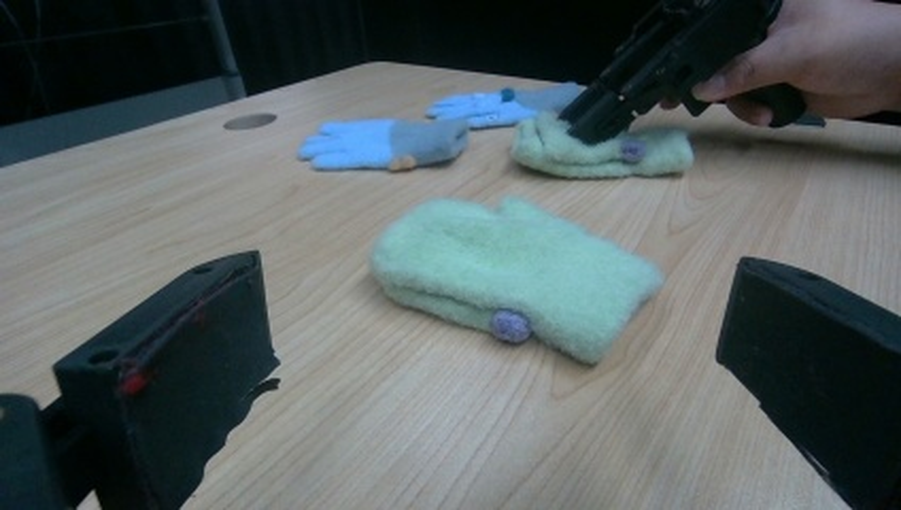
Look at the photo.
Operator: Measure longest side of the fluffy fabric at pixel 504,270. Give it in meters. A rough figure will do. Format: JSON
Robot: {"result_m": 0.11}
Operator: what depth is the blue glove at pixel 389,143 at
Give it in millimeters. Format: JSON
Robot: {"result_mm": 336}
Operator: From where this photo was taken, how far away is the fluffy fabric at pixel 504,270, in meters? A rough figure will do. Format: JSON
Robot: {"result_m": 0.19}
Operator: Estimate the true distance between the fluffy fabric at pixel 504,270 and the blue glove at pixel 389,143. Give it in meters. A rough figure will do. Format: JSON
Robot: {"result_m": 0.18}
